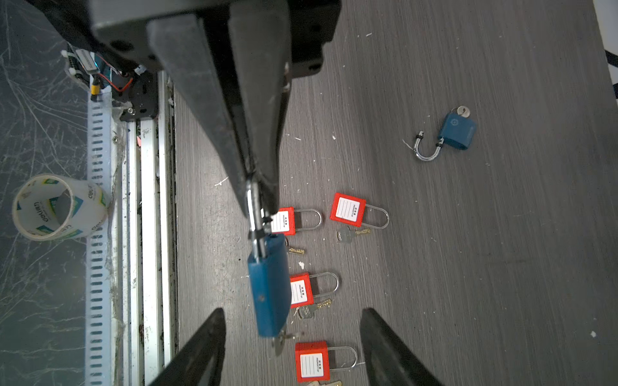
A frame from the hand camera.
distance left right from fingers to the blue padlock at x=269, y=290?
0.4 inches to the left

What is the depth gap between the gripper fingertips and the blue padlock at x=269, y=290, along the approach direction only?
0.3 inches

